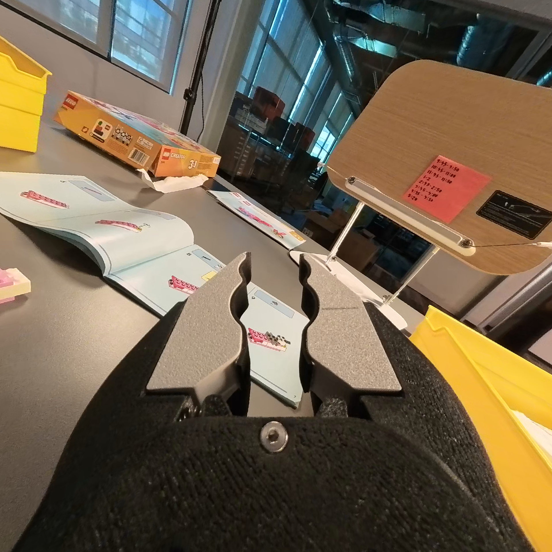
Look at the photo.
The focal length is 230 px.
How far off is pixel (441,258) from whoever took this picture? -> 341.3 centimeters.
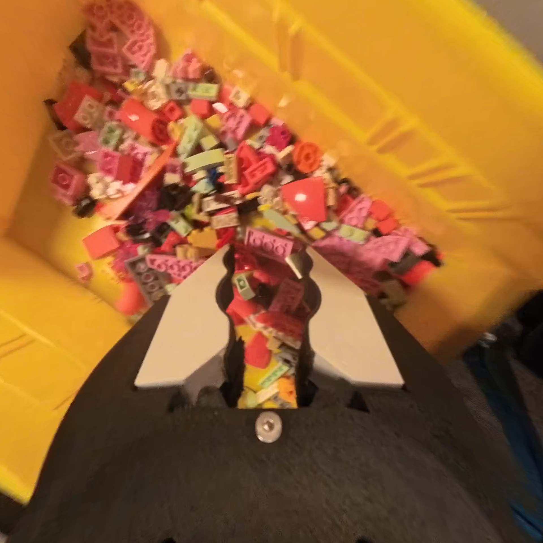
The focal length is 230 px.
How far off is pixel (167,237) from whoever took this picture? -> 15.2 centimeters.
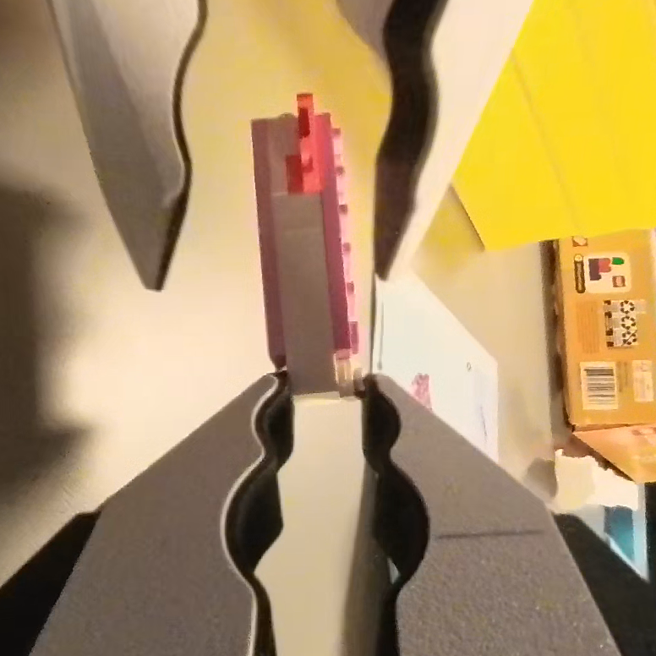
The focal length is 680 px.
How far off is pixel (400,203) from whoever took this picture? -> 14.5 centimeters.
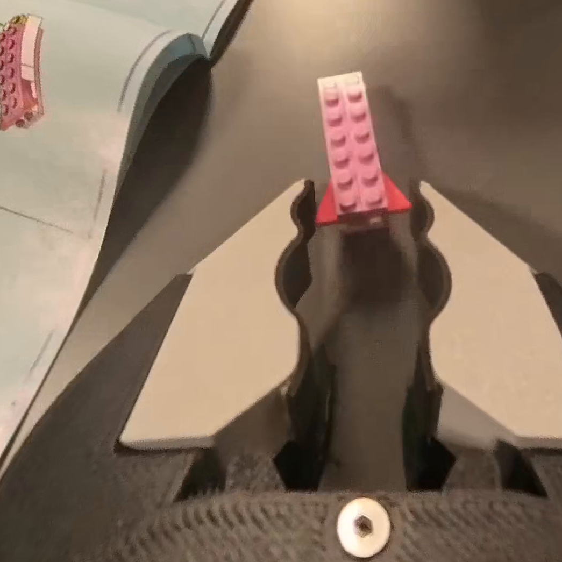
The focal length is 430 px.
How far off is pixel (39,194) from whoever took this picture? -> 16.8 centimeters.
